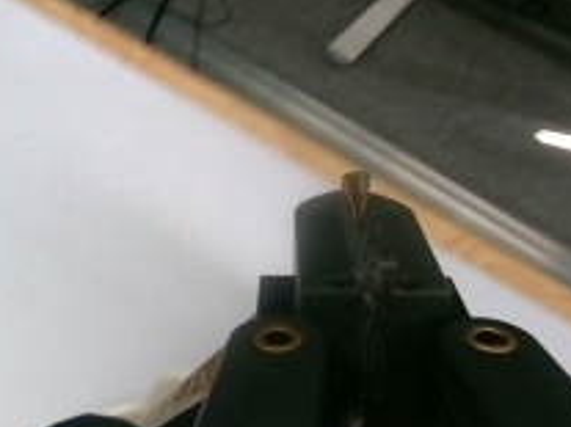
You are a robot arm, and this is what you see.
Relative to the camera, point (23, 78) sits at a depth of 0.36 metres.
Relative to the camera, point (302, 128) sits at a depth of 1.30 metres.
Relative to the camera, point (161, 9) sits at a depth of 1.43 metres.
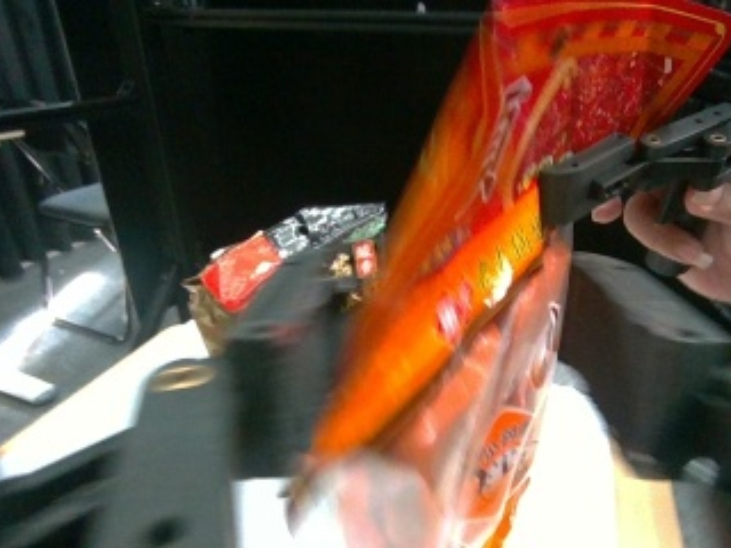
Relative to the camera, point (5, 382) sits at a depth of 1.54 metres.
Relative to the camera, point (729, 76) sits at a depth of 0.18 metres.
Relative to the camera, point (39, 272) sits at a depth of 2.24 metres.
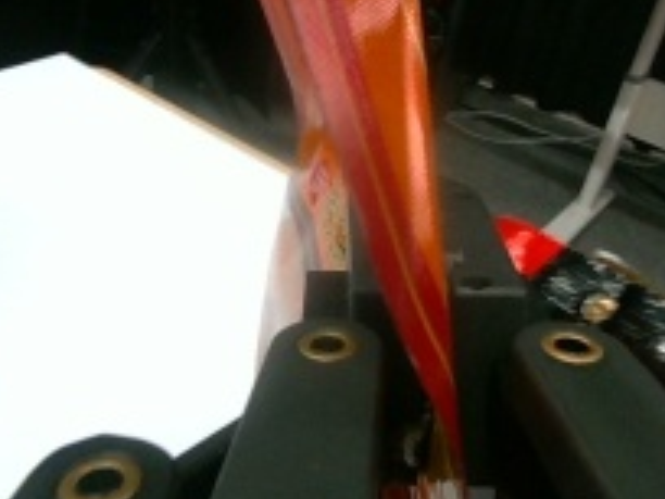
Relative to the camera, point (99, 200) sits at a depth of 0.58 metres.
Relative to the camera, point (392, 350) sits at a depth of 0.08 metres.
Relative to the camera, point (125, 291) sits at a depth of 0.50 metres.
